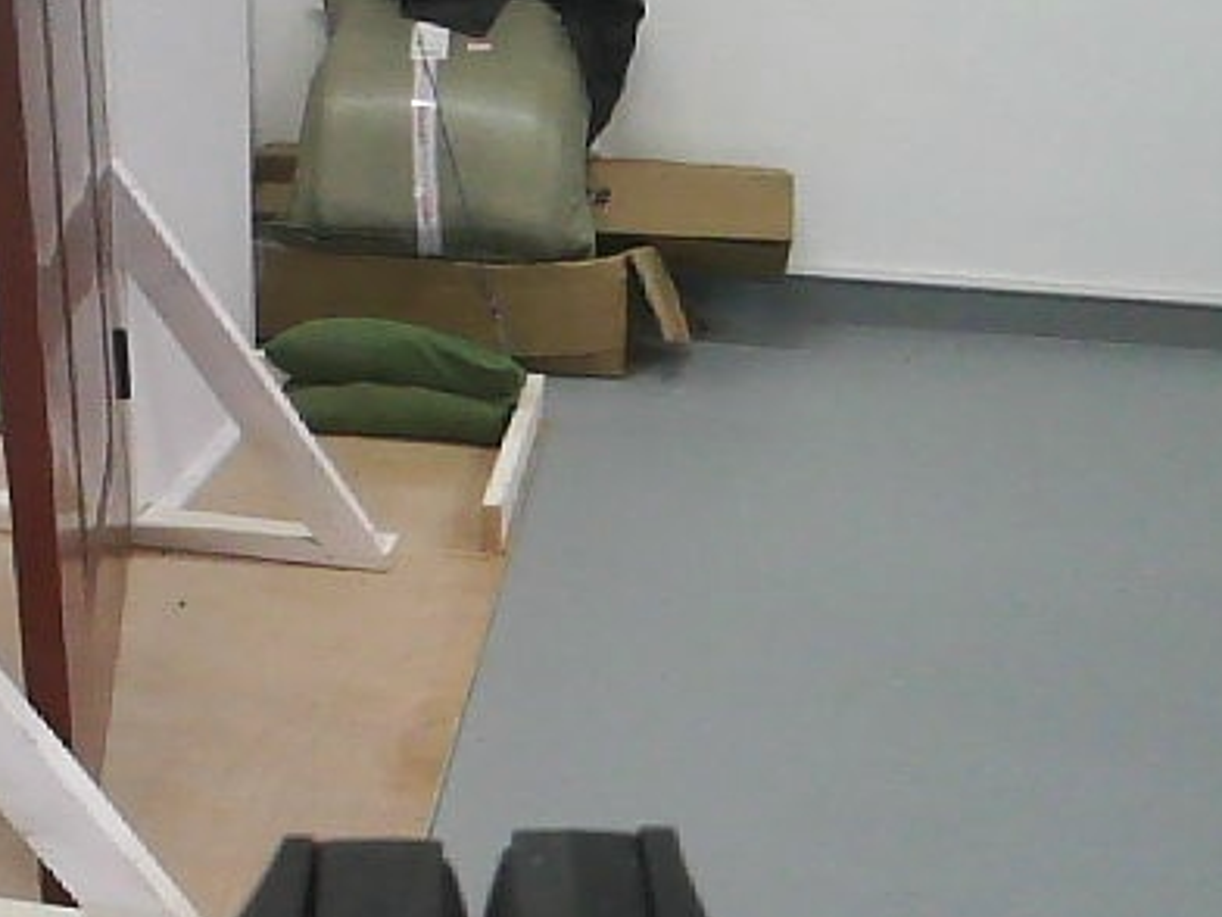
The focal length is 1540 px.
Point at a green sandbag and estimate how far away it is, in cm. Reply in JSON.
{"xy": [341, 350], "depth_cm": 275.1}
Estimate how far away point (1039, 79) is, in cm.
334.8
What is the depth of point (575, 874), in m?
0.116
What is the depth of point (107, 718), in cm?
184.0
